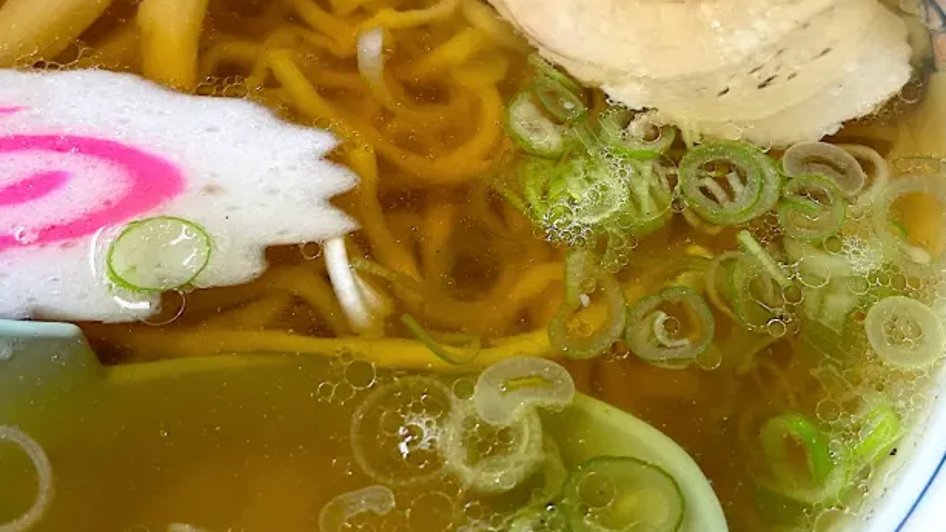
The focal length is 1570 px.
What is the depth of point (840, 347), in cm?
23.7
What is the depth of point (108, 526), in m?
0.218
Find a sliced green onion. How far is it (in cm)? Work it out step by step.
Pixel: (922, 187)
Edge pixels: (915, 276), (926, 159)
Size in the image = √((926 - 915)² + (276 - 159)²) = 118 px
Actual size ≈ 1.8 cm
Distance from the camera = focal length · actual size / size in the image = 1570 · 1.8 / 118 = 23.9 cm
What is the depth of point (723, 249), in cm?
24.4
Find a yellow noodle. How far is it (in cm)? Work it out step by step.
Pixel: (332, 347)
Edge pixels: (87, 329), (553, 352)
Size in the image = √((553 - 87)² + (352 - 329)²) = 467 px
Actual size ≈ 6.9 cm
Distance from the camera = focal length · actual size / size in the image = 1570 · 6.9 / 467 = 23.2 cm
